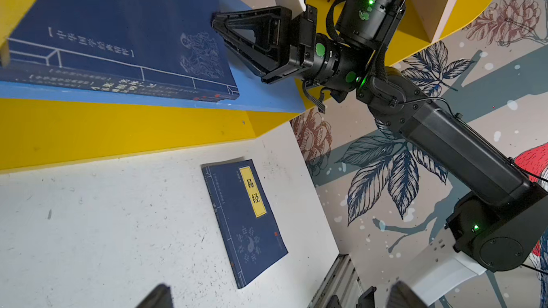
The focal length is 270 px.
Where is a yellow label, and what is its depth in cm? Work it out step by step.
Location: (249, 182)
Opposite edges: (244, 167), (261, 215)
Span in the image = sqrt((261 - 244)**2 + (215 - 167)**2) = 51 px
Real span ~ 9.2 cm
Distance = focal length * real span / span in the image = 270 * 9.2 / 51 = 48.7 cm
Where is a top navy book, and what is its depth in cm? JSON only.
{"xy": [115, 30], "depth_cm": 17.8}
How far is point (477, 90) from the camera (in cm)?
69.7
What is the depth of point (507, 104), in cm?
66.9
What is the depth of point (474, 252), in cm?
37.4
